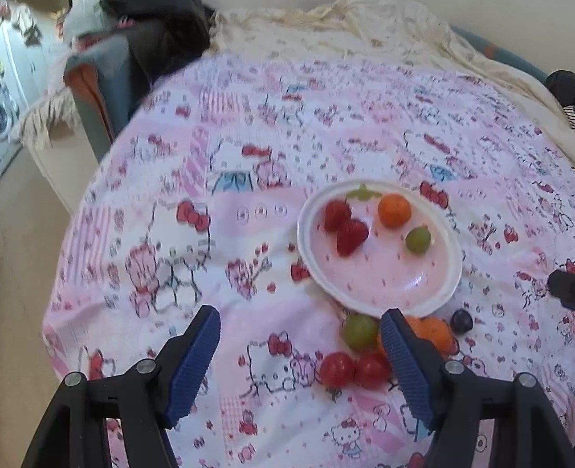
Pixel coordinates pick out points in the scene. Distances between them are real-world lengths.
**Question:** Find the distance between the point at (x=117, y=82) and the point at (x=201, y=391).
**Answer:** 50.9 centimeters

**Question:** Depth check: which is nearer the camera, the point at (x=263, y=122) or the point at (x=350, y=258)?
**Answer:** The point at (x=350, y=258)

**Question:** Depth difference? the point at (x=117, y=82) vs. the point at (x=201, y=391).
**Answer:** 18.3 centimeters

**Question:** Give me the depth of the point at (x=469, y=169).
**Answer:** 39.0 centimeters

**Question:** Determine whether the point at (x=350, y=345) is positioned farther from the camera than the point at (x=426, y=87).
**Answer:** No

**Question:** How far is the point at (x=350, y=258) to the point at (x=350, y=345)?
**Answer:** 10.7 centimeters

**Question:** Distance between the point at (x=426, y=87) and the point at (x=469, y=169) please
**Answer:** 40.6 centimeters

